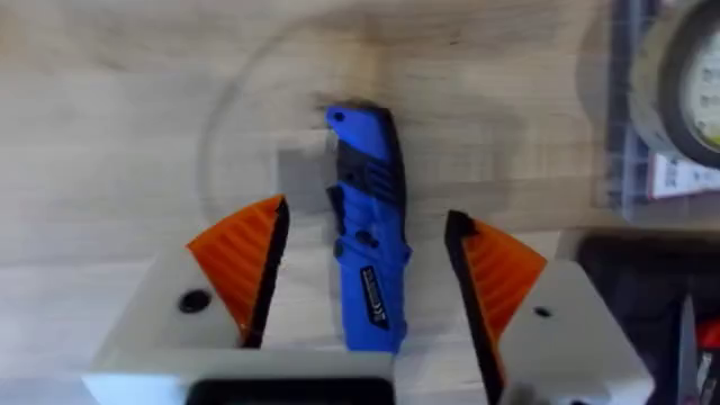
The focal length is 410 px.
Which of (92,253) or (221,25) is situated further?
(92,253)

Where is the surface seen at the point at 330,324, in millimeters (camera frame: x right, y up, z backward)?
(-28, -105, -337)

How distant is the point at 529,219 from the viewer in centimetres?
33.3

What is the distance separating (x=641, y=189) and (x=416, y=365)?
225 mm

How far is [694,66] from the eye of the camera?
0.250m

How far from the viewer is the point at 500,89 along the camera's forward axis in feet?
1.006

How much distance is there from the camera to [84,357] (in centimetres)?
32.0

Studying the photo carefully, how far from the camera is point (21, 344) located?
31.3cm

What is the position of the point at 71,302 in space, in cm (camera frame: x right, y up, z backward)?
(-22.1, -8.0, -30.9)

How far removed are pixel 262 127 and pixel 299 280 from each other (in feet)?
0.399

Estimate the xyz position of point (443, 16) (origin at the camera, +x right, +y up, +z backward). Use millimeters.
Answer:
(56, 128, -291)

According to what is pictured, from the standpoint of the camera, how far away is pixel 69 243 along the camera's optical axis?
0.298 meters

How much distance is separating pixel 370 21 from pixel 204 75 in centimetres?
12.1

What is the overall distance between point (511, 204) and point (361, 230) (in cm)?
12.9

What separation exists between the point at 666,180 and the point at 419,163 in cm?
17.9

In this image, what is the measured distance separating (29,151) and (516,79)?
0.348 metres

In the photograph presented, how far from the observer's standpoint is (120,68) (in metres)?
0.276

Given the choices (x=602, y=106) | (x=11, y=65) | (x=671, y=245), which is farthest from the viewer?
(x=671, y=245)

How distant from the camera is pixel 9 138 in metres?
0.278

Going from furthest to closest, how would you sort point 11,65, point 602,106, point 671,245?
point 671,245
point 602,106
point 11,65

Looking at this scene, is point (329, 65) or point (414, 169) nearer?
point (329, 65)

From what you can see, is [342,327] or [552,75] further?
[342,327]

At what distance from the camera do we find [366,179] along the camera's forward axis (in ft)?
0.898
